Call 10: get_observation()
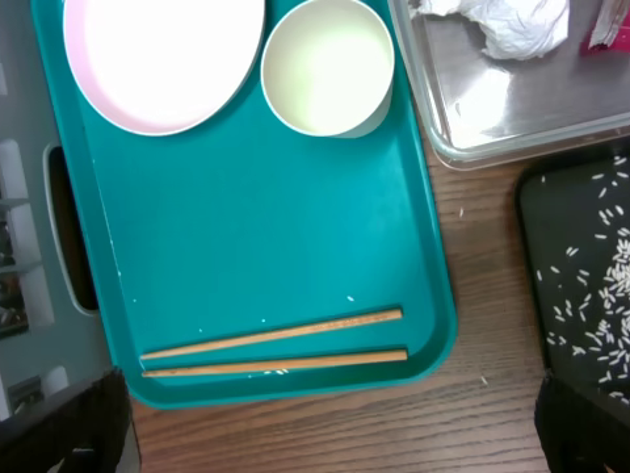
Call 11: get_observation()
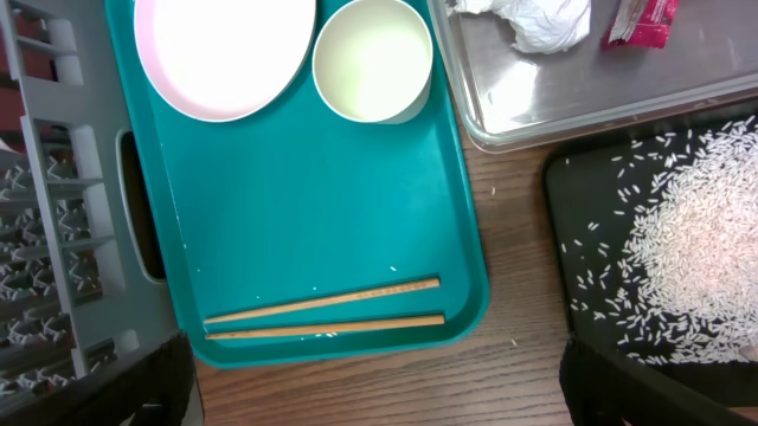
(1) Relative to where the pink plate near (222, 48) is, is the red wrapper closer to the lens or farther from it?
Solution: closer
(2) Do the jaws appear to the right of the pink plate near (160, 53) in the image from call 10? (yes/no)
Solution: Yes.
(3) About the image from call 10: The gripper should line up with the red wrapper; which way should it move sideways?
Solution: right
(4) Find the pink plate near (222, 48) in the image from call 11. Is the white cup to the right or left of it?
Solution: right
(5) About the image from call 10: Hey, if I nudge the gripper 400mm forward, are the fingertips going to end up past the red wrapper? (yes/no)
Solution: Yes.
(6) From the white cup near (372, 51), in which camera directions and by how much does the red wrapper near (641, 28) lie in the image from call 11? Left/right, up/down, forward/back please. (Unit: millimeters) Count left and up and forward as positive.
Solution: [-162, 9, -13]
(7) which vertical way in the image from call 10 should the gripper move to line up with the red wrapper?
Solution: up
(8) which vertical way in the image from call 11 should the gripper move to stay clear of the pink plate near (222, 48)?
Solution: down
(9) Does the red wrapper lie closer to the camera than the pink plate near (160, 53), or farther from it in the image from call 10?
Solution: closer
